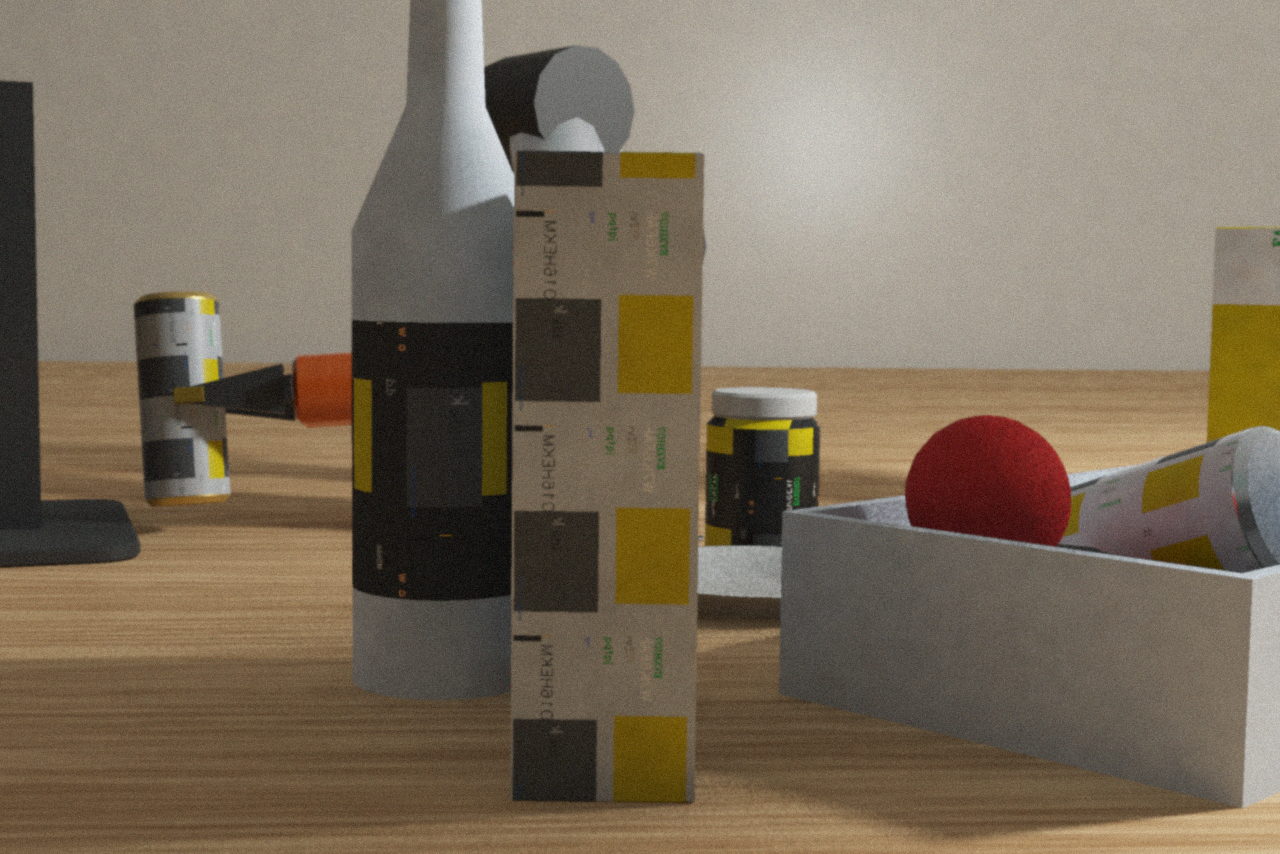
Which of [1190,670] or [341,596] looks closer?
[1190,670]

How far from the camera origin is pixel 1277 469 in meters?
0.72

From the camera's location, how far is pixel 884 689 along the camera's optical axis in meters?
0.66

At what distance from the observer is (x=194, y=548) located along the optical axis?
3.409 ft

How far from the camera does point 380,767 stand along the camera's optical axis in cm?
58.5

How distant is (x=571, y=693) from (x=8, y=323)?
61.9 centimetres

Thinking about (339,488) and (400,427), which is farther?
(339,488)

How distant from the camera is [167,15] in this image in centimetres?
305.7

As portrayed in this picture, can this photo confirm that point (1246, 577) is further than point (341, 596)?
No

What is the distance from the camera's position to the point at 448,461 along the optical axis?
0.67 metres

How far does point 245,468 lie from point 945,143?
79.78 inches

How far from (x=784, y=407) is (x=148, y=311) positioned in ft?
1.33

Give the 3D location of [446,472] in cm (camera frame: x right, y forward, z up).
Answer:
(-7.6, 67.1, -1.8)

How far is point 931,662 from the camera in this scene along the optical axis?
0.64 meters

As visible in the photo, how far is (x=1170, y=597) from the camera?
567 mm

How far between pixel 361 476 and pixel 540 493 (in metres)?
0.17

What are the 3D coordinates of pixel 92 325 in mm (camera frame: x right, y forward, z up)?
(-994, 3096, 184)

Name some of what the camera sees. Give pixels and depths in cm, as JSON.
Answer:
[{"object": "can", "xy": [168, 426], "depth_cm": 106.6}]
